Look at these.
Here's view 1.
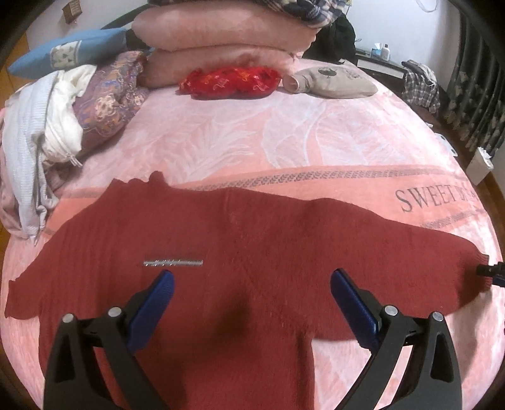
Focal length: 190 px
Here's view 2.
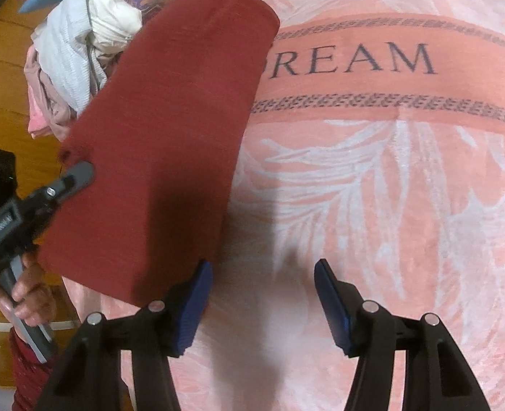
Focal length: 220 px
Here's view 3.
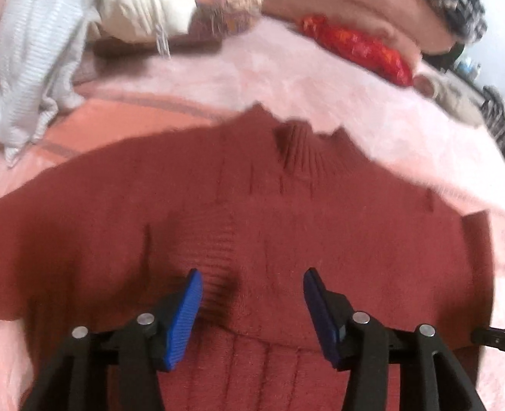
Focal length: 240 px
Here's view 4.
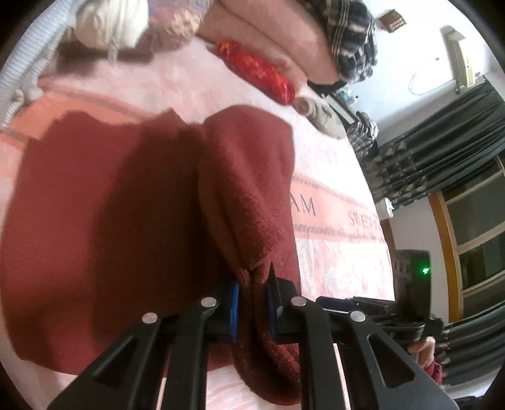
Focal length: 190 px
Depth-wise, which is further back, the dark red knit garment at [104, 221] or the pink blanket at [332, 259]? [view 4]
The pink blanket.
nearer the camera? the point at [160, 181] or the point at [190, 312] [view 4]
The point at [190, 312].
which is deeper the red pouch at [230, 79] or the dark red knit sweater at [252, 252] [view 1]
The red pouch.
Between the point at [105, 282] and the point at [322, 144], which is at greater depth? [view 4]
The point at [322, 144].
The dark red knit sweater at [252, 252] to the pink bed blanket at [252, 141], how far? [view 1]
Approximately 20.4 cm.
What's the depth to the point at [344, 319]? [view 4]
Approximately 6.6 cm.
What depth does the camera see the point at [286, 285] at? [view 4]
Approximately 9.2 cm.
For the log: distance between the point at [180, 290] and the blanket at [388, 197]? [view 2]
Approximately 14.0 cm.
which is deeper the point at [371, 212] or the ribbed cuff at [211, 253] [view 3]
The point at [371, 212].
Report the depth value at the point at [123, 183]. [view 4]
Approximately 17.6 cm.
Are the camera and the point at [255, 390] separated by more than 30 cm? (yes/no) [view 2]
No.
